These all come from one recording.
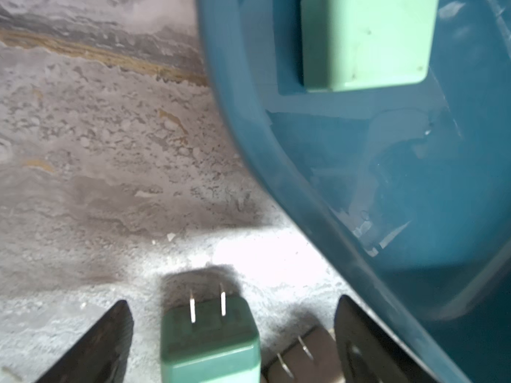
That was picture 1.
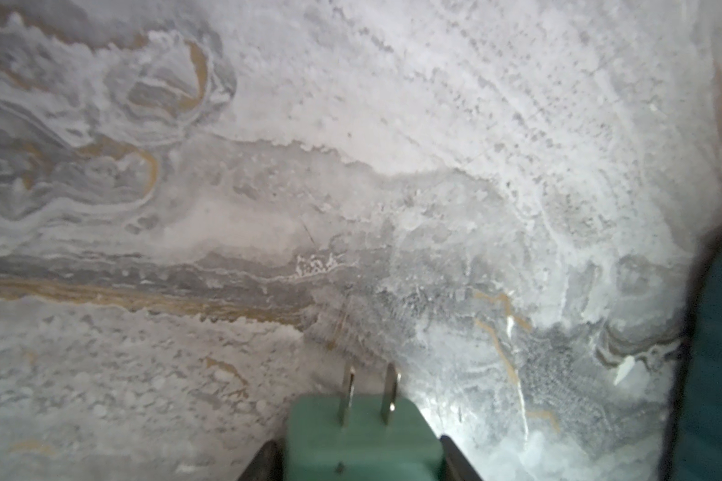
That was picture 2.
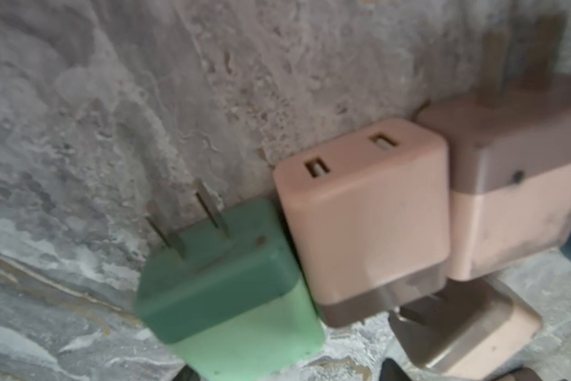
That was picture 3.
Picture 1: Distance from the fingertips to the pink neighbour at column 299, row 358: 7.0 cm.
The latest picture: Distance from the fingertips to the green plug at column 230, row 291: 4.6 cm.
